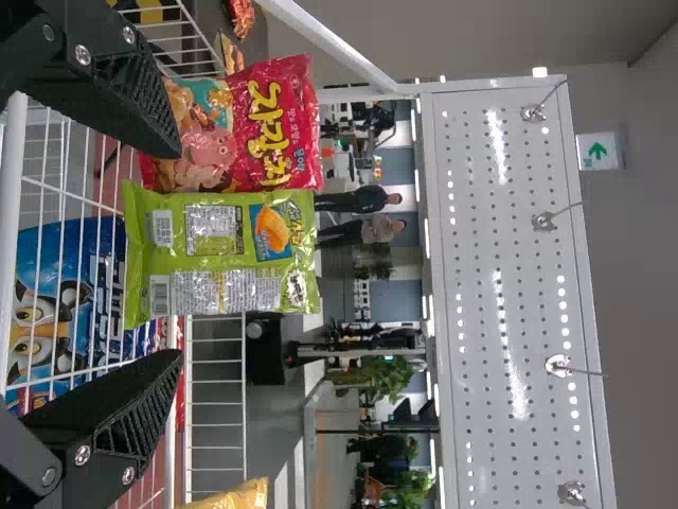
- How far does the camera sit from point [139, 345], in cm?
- About 50.4 centimetres from the camera.
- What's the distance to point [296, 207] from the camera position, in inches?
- About 21.3 inches.
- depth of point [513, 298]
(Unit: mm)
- 510 millimetres.
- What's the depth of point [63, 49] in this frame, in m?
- Looks like 0.093 metres.
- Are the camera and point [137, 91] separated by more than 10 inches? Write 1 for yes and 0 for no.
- 0
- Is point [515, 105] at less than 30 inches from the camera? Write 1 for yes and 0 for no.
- 1
